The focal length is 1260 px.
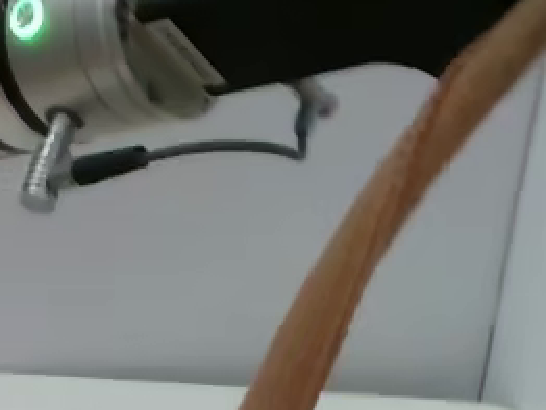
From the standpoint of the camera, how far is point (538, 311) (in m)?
0.899

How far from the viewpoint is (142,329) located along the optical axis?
2.886 feet

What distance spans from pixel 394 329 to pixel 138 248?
20.4 cm

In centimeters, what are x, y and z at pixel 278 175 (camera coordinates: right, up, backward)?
(0.4, 2.0, -89.0)

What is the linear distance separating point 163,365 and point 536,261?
0.901 feet

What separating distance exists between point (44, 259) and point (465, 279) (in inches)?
12.28

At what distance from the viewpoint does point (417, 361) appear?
94.2 cm

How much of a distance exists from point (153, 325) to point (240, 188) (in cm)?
11.5

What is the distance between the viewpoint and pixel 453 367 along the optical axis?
950 mm

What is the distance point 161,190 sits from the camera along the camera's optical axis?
2.847ft

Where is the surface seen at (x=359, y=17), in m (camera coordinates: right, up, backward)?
(0.024, 0.053, -0.367)

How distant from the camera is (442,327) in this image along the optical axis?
94.4cm

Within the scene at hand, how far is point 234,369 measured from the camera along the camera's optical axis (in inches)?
35.60

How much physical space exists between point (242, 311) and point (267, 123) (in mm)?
135

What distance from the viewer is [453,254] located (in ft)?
3.074

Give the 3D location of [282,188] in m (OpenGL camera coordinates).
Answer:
(0.007, 0.012, -0.892)

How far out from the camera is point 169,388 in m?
0.844
